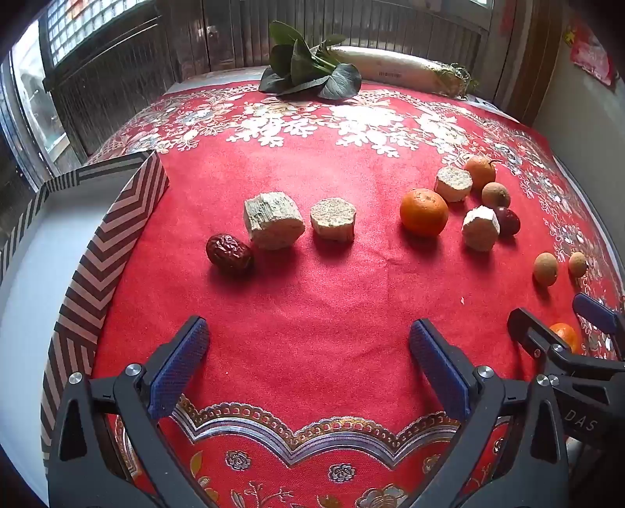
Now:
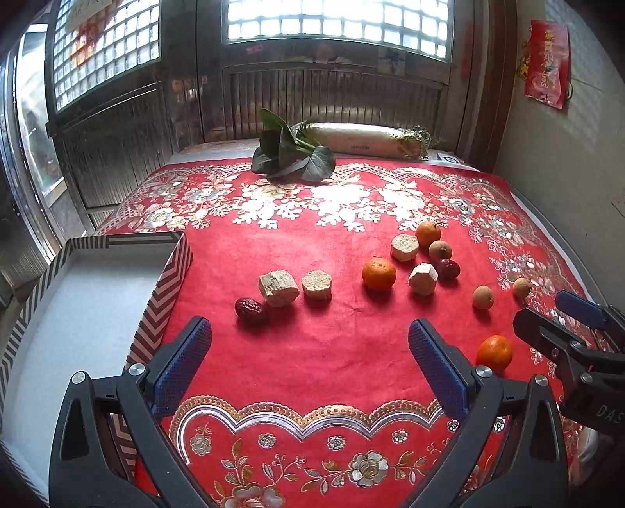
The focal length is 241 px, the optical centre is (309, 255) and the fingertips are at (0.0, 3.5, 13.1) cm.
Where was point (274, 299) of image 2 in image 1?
[265, 237]
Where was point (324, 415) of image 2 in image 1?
[328, 431]
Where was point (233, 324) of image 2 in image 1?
[203, 274]
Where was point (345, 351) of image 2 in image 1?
[369, 328]
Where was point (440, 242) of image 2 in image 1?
[497, 184]
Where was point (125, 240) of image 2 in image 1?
[94, 172]
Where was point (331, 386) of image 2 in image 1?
[342, 384]
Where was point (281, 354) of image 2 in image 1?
[269, 326]
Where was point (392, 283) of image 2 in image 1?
[441, 228]
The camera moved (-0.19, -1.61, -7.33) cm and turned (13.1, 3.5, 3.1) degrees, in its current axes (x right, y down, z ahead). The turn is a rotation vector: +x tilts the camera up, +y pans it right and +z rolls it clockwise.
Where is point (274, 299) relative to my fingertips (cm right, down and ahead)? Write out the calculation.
Match in image 1: (265, 237)
Lens distortion: small
Corrected for the turn = (265, 237) rotated by (-13.1, -3.5, -3.1) degrees = (250, 295)
Shift in x = 250 − 274 = -24 px
Pixels from centre = 250 − 309 = -59 px
Depth = (focal length × move right − pixels from centre × move ahead) / shift = (241 × (-0.19) − (-59) × (-7.33)) / (-24) = (-45.79 − 432.47) / (-24) = -478.26 / (-24) = 19.9 cm
Right of the camera = (x − centre x) × depth / focal length = (274 − 309) × 19.9 / 241 = -2.9 cm
Down from the camera = (y − centre y) × depth / focal length = (299 − 255) × 19.9 / 241 = 3.6 cm
From the fingertips = (right, down, depth) − fingertips = (-2.9, 3.6, 19.9) − (0.0, 3.5, 13.1) = (-2.9, 0.1, 6.8) cm
Between the fingers? no
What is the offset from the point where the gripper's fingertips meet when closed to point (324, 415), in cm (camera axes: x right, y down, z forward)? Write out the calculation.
Match in image 1: (328, 431)
Lens distortion: significant, but it mostly cancels in the depth
Corrected for the turn = (328, 431) rotated by (-13.1, -3.5, -3.1) degrees = (329, 532)
Shift in y = 532 − 415 = 117 px
Pixels from centre = 532 − 255 = 277 px
Depth = (focal length × move down − pixels from centre × move ahead) / shift = (241 × (-1.61) − 277 × (-7.33)) / 117 = (-388.01 − (-2030.41)) / 117 = 1642.4 / 117 = 14.0 cm
Right of the camera ≈ 1.0 cm
Down from the camera ≈ 11.0 cm
From the fingertips = (right, down, depth) − fingertips = (1.0, 11.0, 14.0) − (0.0, 3.5, 13.1) = (1.0, 7.5, 0.9) cm
Between the fingers? no
